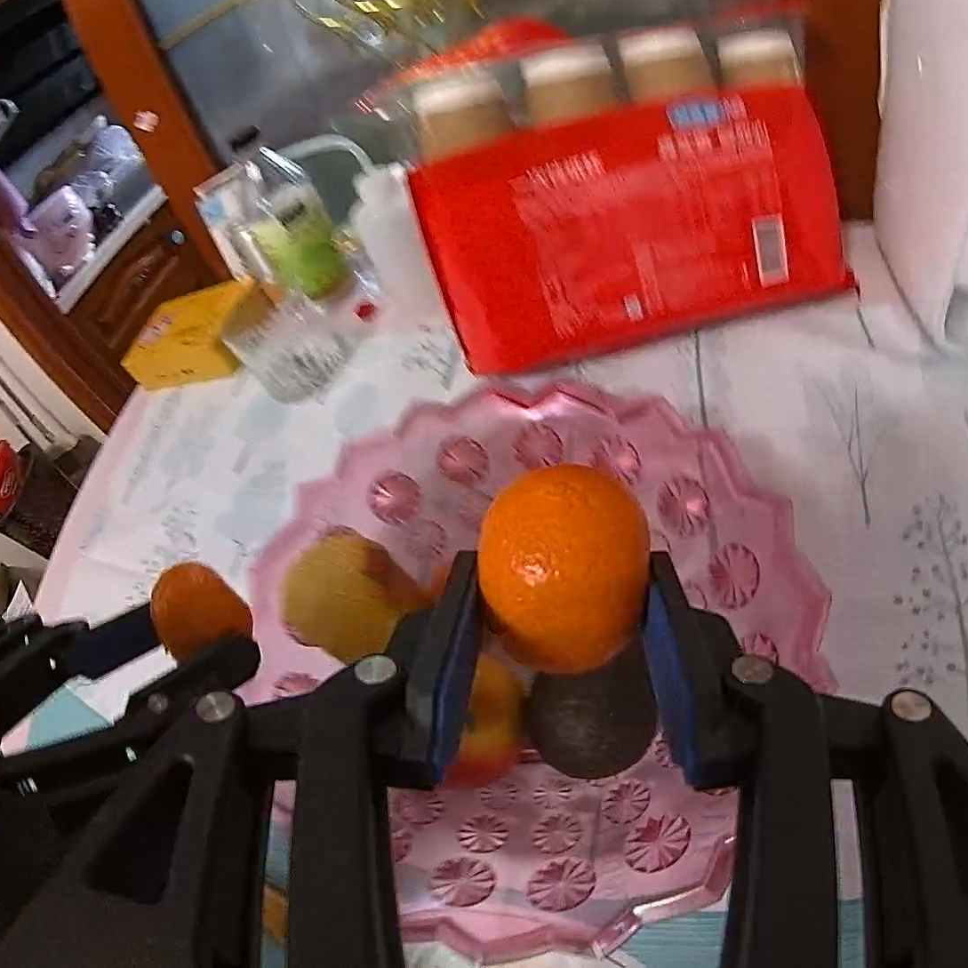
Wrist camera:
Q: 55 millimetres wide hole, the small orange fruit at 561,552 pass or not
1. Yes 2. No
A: 1
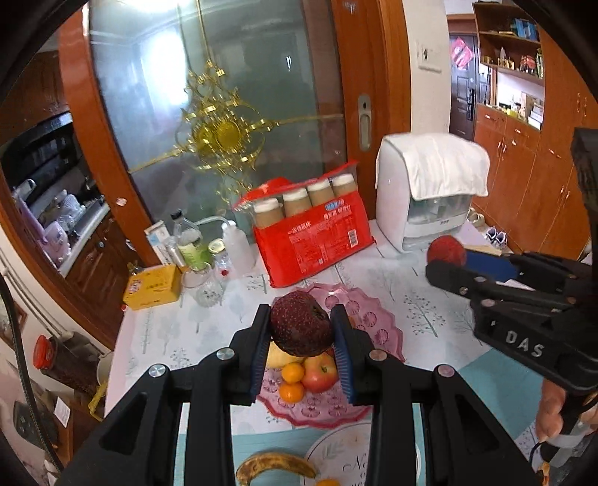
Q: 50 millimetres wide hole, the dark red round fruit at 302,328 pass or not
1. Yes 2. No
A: 1
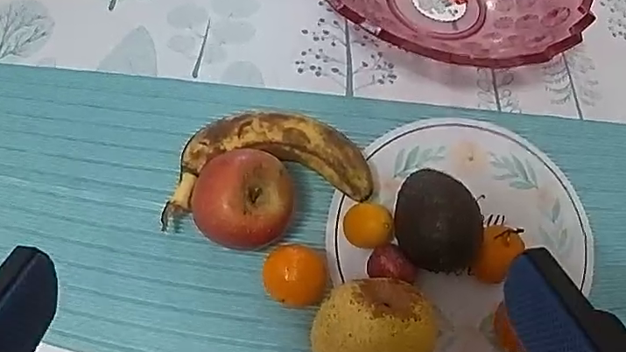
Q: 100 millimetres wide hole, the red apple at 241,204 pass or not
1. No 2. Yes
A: 2
